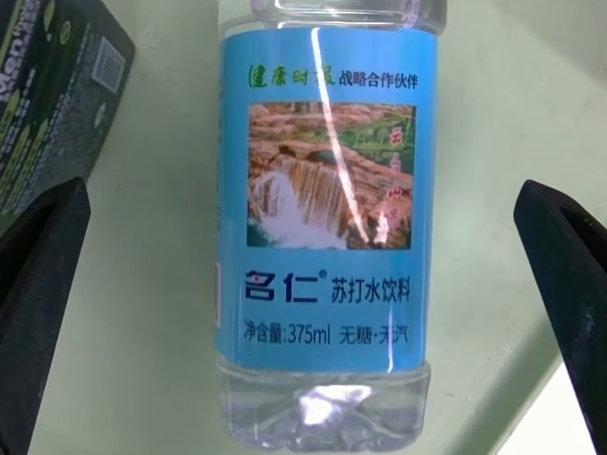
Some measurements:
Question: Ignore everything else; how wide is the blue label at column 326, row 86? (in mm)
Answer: 53 millimetres

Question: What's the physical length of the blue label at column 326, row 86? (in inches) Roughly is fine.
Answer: 3 inches

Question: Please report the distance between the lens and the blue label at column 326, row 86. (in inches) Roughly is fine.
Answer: 5 inches

